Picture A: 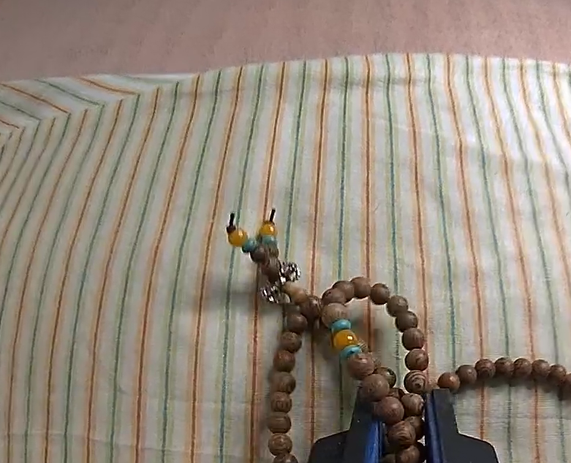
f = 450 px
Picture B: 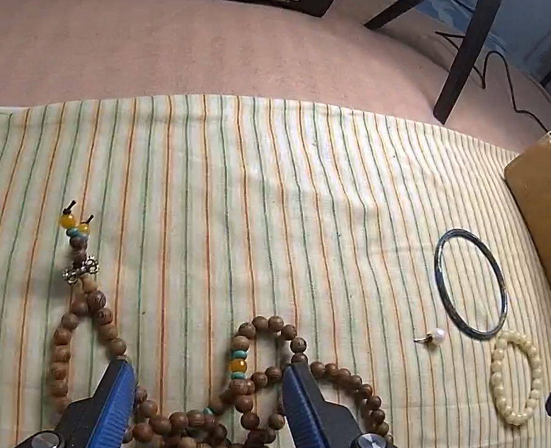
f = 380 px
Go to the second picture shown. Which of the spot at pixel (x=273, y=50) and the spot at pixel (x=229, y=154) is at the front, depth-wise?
The spot at pixel (x=229, y=154)
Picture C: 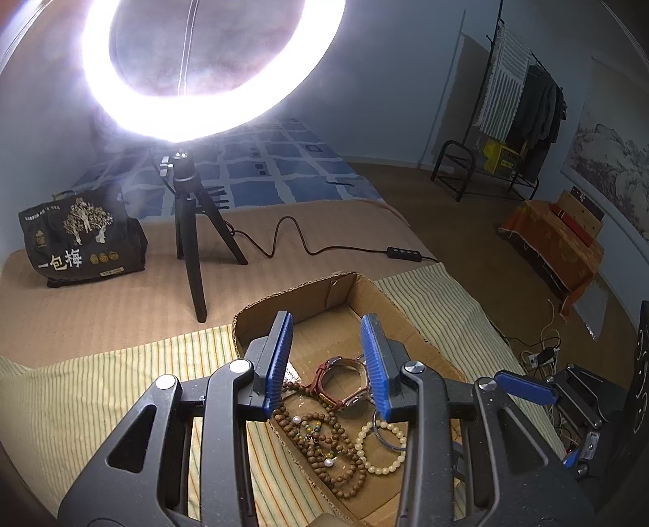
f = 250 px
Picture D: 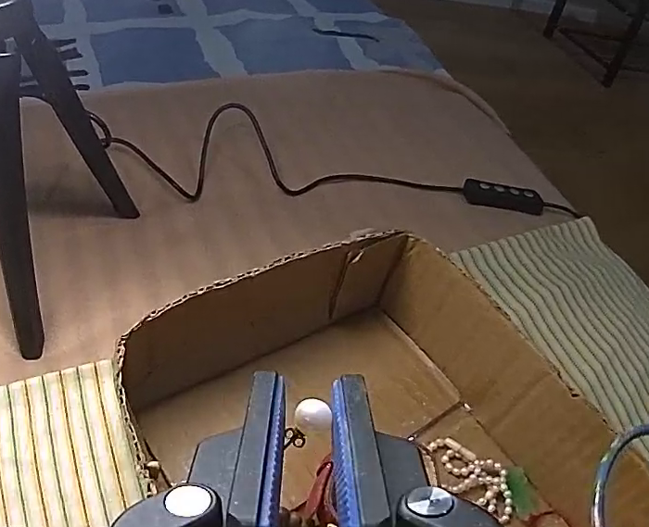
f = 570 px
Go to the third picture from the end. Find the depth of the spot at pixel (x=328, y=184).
196 millimetres
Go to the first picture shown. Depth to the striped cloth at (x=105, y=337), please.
139 millimetres
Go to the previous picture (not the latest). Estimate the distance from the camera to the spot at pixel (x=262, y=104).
179 millimetres
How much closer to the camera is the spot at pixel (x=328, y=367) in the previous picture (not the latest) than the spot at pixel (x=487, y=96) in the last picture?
1074 millimetres
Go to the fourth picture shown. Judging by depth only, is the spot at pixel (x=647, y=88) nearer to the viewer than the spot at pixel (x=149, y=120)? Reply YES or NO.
NO
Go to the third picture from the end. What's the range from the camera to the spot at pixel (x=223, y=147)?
183 millimetres
